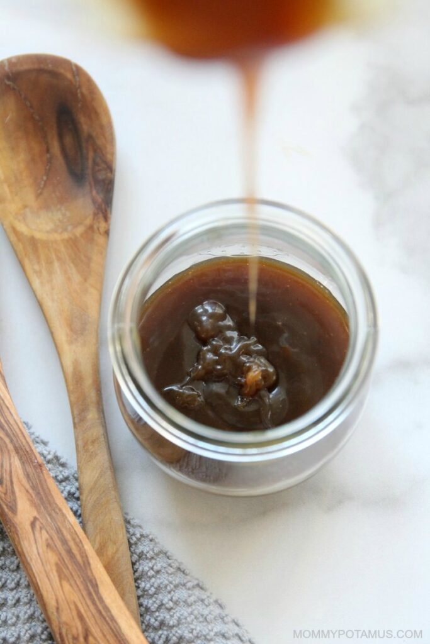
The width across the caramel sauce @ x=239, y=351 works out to 6.0 cm.
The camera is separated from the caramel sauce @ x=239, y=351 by 32.5 cm.
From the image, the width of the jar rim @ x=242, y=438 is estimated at 7.2 cm.
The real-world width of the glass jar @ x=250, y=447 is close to 8.2 cm.
